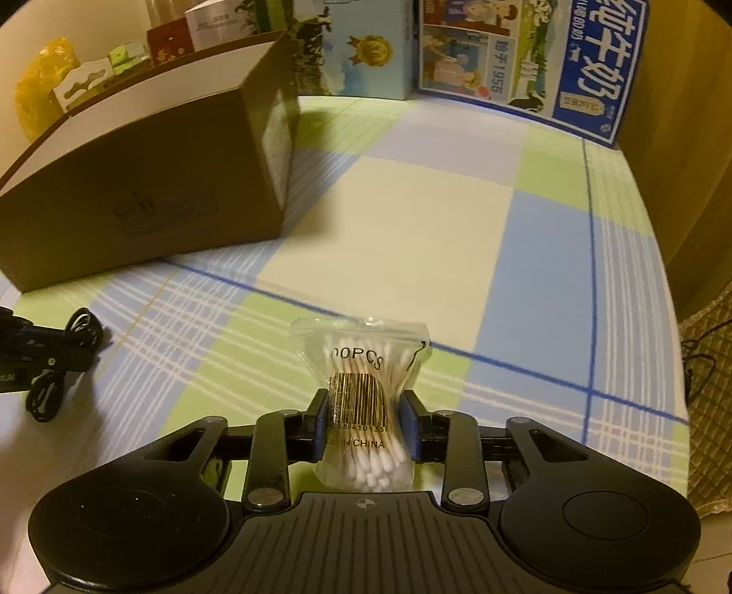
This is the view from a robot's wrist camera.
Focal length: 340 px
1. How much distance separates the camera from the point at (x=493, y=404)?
165 mm
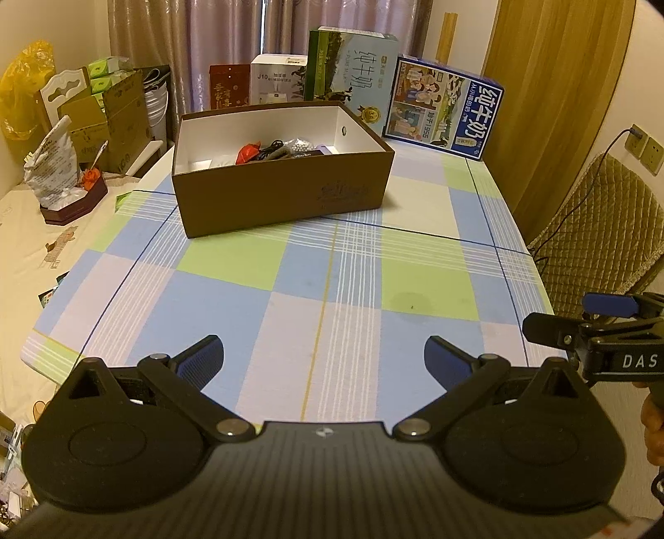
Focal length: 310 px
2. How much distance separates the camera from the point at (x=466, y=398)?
68 mm
